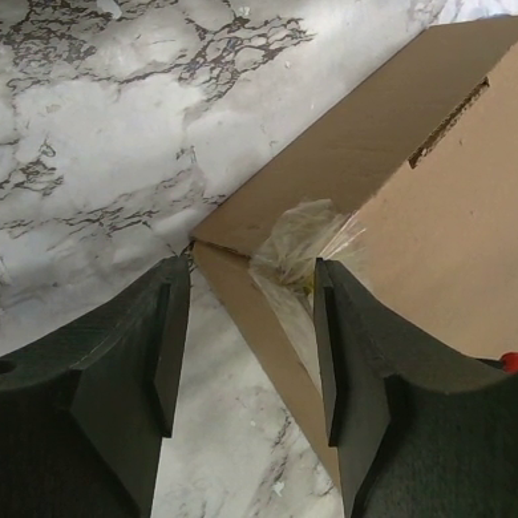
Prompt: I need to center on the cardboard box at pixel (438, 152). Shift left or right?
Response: right

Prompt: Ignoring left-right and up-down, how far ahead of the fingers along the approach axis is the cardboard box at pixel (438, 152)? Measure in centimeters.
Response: 5.6 centimeters

